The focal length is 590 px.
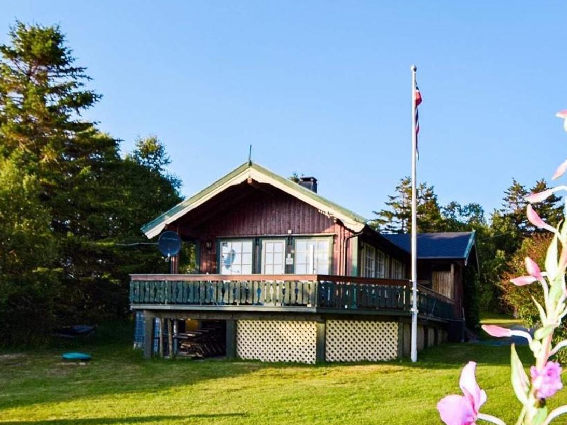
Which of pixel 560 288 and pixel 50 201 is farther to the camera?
pixel 50 201

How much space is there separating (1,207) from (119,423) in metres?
15.4

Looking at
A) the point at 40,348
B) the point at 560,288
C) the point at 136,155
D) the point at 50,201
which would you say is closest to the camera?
the point at 560,288

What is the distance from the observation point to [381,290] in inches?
692

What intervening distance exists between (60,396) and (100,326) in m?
17.3

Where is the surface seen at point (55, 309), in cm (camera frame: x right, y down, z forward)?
(-971, 420, 2686)

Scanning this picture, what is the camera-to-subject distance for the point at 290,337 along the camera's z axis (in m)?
18.5

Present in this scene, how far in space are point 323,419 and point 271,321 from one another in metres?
8.47

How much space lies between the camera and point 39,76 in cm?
3169

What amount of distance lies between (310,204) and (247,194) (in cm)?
313

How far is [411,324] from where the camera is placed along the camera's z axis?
59.3 feet

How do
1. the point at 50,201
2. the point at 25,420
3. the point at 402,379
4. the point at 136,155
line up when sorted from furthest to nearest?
the point at 136,155 > the point at 50,201 > the point at 402,379 > the point at 25,420

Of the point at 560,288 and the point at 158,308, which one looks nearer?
the point at 560,288

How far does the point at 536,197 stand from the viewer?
3.31 ft

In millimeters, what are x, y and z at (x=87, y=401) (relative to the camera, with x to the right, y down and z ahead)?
(-4029, 3974, 12885)

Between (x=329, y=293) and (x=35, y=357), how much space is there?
10.2m

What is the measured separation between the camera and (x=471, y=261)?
92.8ft

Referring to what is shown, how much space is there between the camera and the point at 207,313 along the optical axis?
18927 millimetres

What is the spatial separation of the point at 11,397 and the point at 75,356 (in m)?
5.87

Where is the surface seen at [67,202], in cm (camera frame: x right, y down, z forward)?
(-997, -45, 2912)

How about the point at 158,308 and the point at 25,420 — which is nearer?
the point at 25,420

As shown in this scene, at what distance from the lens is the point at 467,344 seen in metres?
23.1

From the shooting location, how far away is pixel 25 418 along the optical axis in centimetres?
1171
